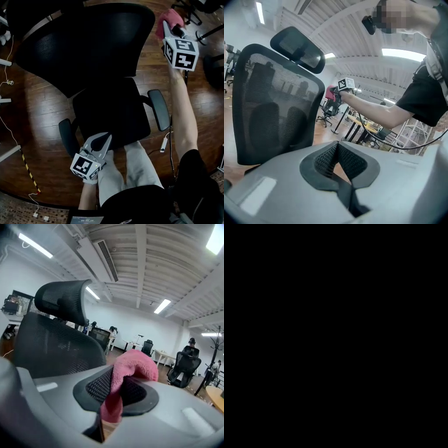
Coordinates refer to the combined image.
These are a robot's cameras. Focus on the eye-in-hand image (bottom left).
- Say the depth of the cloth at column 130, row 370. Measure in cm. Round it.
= 9
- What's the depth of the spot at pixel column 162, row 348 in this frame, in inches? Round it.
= 115
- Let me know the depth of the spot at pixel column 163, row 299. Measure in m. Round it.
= 2.03
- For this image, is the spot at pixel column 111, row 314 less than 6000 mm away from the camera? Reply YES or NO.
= YES
